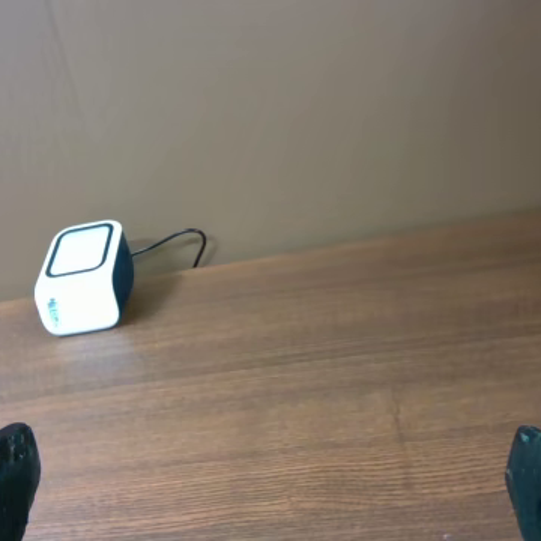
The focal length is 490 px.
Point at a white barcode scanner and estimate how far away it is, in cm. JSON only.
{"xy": [83, 287], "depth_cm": 52.0}
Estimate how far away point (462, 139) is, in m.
0.58
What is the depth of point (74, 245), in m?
0.57
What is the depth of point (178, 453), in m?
0.35
